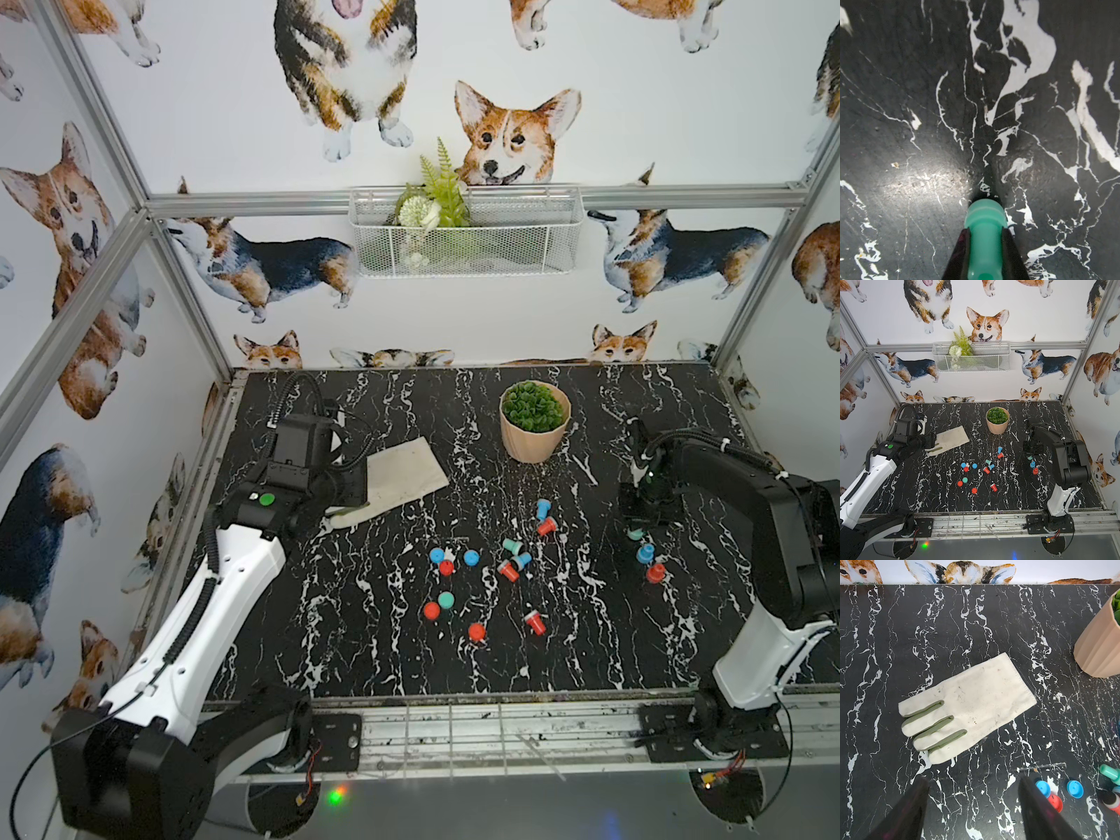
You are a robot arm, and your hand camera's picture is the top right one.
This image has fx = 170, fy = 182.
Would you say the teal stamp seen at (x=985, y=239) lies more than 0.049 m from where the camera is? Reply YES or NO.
YES
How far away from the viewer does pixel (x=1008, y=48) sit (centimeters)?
8.0 cm
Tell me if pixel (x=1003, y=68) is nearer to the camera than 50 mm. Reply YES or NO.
NO
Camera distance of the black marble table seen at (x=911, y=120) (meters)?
0.094 m
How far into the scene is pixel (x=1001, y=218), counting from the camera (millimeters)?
97 mm
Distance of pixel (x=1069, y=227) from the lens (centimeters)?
12.0 cm
